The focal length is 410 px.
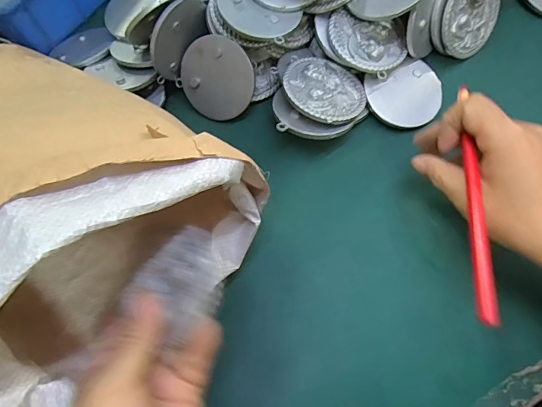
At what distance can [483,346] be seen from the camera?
30.2 cm

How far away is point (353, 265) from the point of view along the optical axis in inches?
13.18

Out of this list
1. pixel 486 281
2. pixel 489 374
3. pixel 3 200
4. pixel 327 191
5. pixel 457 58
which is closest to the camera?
pixel 3 200

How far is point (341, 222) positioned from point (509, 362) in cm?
15.8

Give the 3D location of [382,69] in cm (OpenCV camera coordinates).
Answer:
(9.9, -11.9, 36.5)

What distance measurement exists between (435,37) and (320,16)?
0.358 feet

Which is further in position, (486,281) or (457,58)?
(457,58)

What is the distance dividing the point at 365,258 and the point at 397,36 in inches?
8.12

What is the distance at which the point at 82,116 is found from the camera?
0.268 meters

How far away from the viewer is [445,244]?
332 millimetres

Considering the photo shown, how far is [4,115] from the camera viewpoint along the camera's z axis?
25.0 centimetres

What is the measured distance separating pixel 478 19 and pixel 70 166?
1.242ft

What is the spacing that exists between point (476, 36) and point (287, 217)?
0.255 meters

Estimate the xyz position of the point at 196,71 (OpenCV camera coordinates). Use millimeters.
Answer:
(-69, -123, 383)

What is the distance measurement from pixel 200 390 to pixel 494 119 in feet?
0.796

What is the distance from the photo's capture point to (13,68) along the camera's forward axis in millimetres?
351

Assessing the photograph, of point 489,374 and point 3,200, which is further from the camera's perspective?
point 489,374

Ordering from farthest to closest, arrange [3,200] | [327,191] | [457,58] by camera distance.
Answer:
[457,58], [327,191], [3,200]

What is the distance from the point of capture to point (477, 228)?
257 mm

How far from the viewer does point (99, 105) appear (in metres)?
0.288

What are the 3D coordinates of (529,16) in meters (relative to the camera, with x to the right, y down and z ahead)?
(0.261, -0.188, 0.416)

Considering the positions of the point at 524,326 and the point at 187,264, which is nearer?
the point at 187,264

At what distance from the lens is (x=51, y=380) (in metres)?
0.263
